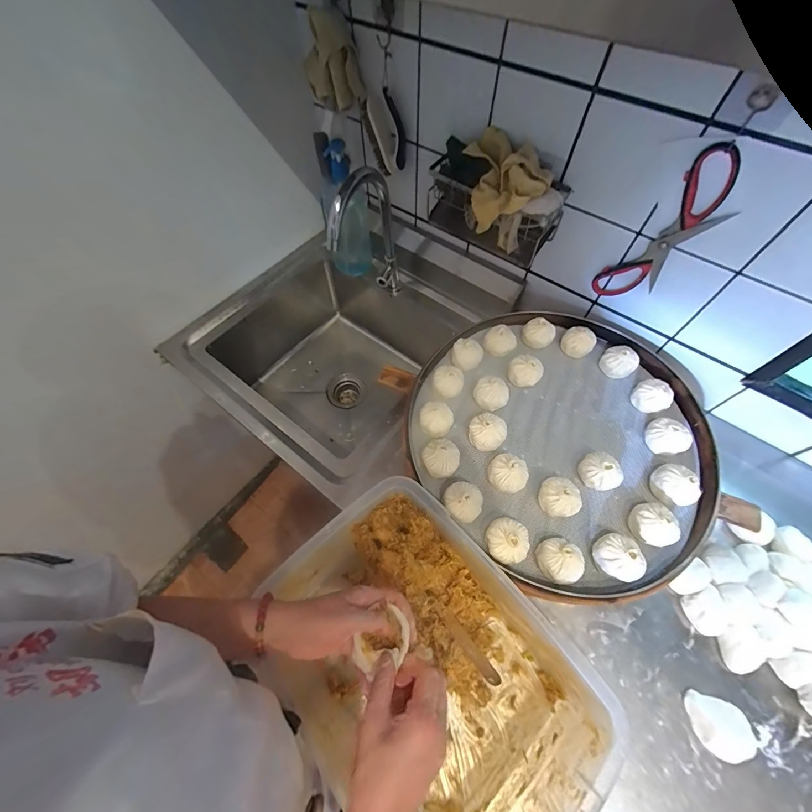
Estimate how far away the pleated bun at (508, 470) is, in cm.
55.8
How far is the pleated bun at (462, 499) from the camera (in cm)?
53.7
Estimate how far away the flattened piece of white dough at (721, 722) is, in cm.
47.4
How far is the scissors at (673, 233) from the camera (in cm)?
53.8
